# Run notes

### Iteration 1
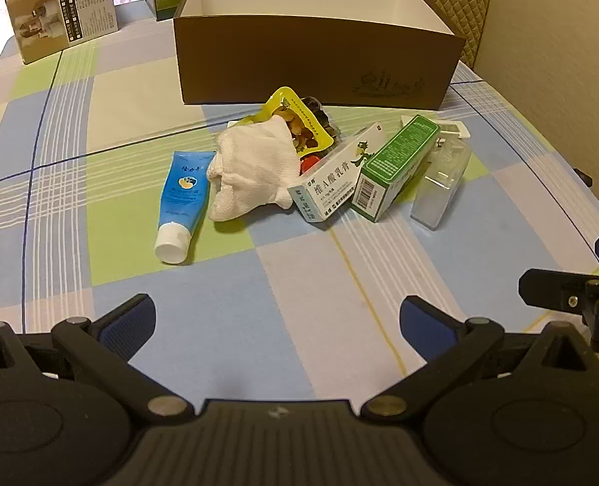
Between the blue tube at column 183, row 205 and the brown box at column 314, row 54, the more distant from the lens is the brown box.
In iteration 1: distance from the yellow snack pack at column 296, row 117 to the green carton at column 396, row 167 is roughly 11.5 cm

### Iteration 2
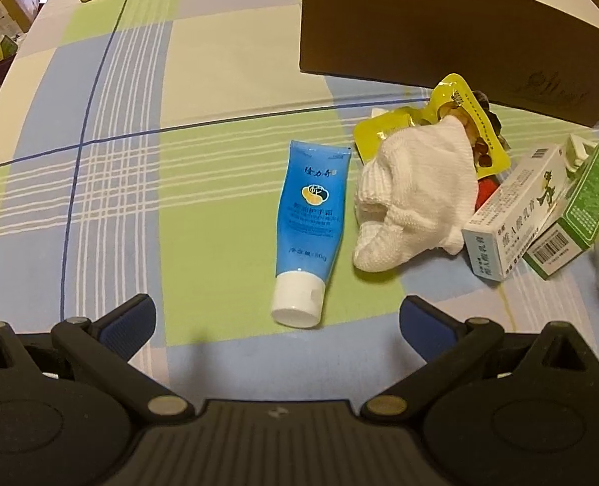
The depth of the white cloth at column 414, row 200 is 18.7 cm.
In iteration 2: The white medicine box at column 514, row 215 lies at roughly 20.6 cm from the camera.

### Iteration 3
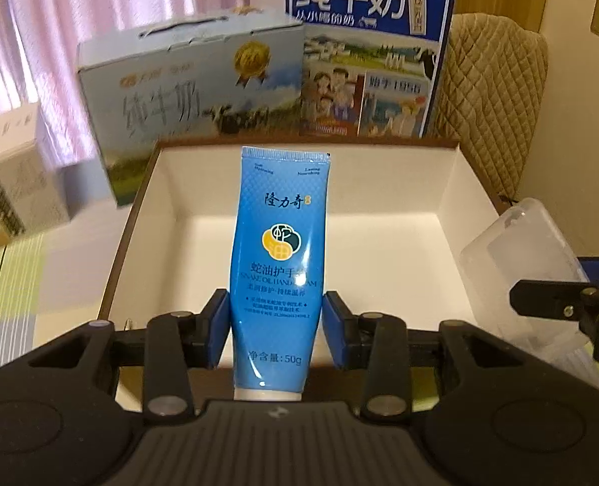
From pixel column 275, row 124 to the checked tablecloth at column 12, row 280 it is 40.7 cm.
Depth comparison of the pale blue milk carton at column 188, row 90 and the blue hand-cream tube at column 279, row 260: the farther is the pale blue milk carton.
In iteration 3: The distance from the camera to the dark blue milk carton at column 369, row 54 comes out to 46.1 cm.

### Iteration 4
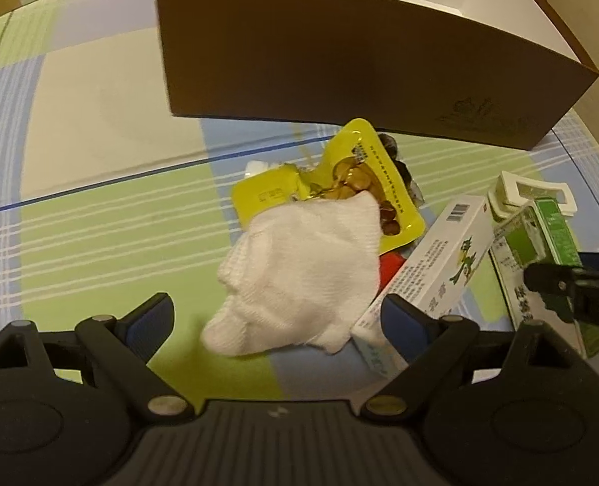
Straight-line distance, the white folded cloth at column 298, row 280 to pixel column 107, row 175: 16.3 cm.
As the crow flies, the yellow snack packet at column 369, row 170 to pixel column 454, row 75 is 10.2 cm.
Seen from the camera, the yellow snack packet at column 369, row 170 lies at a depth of 21.4 cm.

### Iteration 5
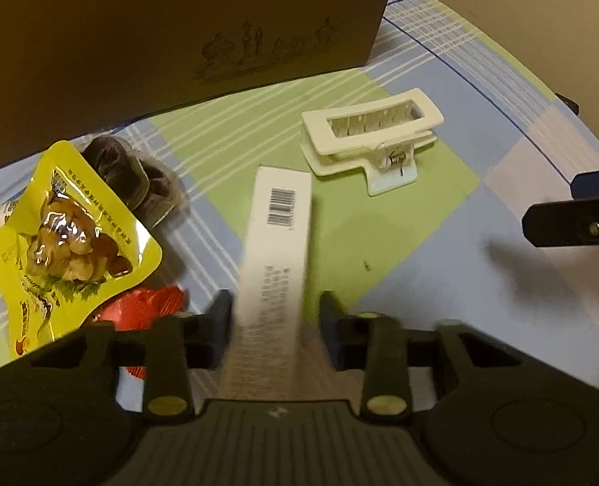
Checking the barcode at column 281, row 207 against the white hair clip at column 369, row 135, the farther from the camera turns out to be the white hair clip.
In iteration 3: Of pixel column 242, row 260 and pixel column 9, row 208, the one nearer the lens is pixel column 242, row 260.
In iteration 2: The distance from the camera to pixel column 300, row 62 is 30.1 cm.
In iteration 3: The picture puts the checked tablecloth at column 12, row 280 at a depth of 36.4 cm.
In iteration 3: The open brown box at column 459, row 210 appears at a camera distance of 40.6 cm.
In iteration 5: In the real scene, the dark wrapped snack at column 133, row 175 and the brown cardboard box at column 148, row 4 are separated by 8.6 cm, point to point.
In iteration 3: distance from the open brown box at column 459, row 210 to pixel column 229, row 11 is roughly 38.9 cm
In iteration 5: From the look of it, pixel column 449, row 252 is 20.4 cm from the camera.
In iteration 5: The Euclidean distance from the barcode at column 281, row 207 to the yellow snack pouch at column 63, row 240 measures 10.0 cm.
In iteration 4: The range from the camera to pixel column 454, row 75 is 22.9 cm.
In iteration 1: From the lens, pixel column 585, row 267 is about 34.0 cm away.
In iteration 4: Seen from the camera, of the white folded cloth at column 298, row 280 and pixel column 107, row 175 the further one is pixel column 107, row 175.
